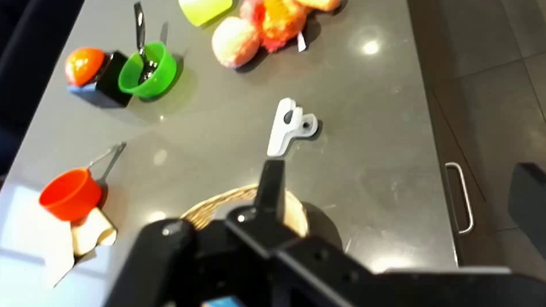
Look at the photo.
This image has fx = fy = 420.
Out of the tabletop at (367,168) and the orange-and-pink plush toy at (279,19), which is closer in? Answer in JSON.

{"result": "tabletop"}

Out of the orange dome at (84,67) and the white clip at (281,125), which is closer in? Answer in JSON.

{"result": "white clip"}

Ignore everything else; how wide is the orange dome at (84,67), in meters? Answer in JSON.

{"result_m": 0.084}

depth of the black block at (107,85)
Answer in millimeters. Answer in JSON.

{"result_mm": 796}

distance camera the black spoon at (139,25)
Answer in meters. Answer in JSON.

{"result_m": 0.848}

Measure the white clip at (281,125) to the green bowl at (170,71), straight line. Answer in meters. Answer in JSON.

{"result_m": 0.324}

